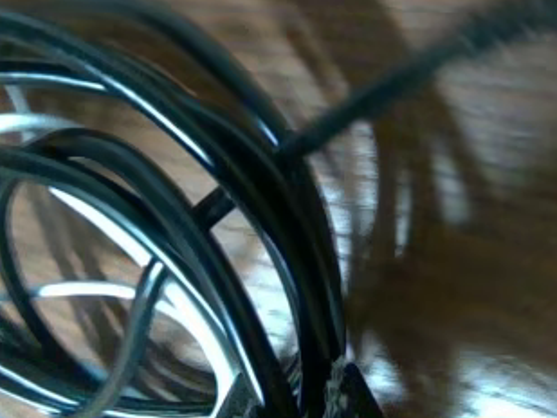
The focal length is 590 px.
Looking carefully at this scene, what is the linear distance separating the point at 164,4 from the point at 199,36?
11 millimetres

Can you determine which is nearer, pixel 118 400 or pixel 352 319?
pixel 352 319

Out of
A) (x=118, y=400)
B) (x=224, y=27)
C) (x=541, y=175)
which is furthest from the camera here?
(x=118, y=400)

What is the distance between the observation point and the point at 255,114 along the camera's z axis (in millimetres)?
110

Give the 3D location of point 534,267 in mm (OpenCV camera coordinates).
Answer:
(41, 9, 94)

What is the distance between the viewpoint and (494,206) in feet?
0.312

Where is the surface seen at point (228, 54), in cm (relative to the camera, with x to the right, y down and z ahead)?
(-1.0, -3.0, 11.4)

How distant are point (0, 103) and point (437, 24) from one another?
108 mm

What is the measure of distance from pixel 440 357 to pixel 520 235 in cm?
2.6

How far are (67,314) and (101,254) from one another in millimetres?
22

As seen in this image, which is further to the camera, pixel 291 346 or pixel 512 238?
pixel 291 346

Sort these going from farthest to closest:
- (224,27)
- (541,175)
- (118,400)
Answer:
(118,400)
(224,27)
(541,175)

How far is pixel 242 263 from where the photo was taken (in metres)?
0.120

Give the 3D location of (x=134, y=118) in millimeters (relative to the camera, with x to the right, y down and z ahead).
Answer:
(-31, -20, 127)

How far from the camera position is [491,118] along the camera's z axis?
0.093 metres

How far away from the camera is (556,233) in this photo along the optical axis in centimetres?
9.1

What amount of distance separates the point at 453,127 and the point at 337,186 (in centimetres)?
2.3

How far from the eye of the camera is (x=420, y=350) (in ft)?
0.346

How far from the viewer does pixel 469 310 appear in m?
0.100

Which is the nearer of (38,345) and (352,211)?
(352,211)

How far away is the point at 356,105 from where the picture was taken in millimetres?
103

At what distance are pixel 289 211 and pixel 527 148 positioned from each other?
40 mm

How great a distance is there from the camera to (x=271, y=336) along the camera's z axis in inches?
4.66
